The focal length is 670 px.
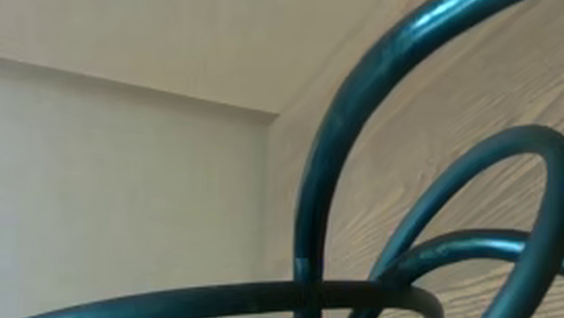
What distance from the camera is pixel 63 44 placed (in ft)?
3.260

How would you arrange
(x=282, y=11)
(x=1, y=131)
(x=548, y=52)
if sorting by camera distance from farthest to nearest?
(x=1, y=131)
(x=282, y=11)
(x=548, y=52)

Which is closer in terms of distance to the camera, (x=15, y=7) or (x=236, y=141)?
(x=15, y=7)

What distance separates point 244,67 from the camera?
3.313ft

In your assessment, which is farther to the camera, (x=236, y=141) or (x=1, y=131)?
(x=236, y=141)

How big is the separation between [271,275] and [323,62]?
34.0 cm

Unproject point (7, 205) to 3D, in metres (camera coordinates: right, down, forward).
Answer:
(-0.382, 0.066, 1.042)

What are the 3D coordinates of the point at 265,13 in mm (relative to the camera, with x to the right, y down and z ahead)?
(-17, -186, 877)

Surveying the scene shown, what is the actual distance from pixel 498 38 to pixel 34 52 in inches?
27.54

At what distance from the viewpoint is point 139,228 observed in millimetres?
1081

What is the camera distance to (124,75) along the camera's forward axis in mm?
1066

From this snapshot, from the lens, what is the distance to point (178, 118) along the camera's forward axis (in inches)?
45.76

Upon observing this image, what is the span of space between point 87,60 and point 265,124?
0.311m

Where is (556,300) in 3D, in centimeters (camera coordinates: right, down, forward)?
(19.4, 10.1, 44.9)

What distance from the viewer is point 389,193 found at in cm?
72.0

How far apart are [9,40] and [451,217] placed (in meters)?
0.687

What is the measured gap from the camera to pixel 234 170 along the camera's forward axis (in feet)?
3.813

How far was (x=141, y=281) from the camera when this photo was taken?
1053 millimetres

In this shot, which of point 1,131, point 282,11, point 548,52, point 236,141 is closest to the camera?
point 548,52

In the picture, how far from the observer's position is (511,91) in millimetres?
533

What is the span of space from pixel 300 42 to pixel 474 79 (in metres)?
0.383

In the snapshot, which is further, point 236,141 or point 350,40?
point 236,141

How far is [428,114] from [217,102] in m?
0.528
